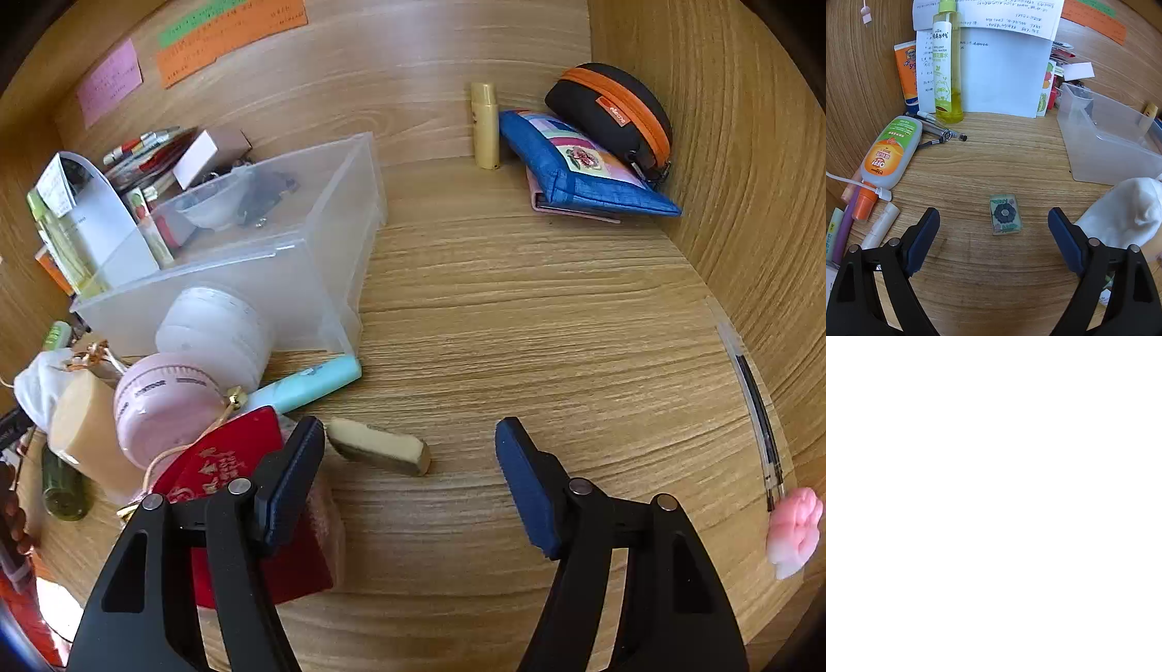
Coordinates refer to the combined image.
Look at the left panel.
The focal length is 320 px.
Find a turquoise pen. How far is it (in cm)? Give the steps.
Position in the image: (310, 383)
Edge pixels: (296, 372), (310, 403)
Size in pixels = sqrt((310 - 296)^2 + (403 - 372)^2) = 34 px
Physical size ≈ 1.6 cm
Distance from the camera = focal length * physical size / size in pixels = 320 * 1.6 / 34 = 15.1 cm
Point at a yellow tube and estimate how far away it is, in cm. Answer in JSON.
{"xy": [485, 125], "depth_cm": 26.4}
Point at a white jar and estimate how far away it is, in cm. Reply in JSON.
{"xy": [217, 331], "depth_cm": 12.8}
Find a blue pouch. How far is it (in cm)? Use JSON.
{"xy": [584, 171], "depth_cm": 17.7}
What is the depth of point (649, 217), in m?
0.23
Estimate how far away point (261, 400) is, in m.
0.14
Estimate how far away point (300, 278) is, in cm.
12.8
